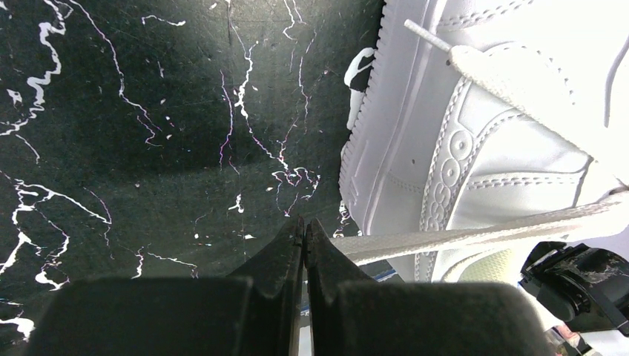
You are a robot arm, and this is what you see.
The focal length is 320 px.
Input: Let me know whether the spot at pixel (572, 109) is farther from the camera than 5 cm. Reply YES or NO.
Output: YES.
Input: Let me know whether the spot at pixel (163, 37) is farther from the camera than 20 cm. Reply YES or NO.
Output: NO.
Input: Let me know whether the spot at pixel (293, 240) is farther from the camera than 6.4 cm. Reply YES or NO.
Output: YES.
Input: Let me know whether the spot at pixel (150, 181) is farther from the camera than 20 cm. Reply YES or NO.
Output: NO.
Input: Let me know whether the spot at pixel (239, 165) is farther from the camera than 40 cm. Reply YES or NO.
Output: NO.
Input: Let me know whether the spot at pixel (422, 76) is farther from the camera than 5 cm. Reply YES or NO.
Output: YES.
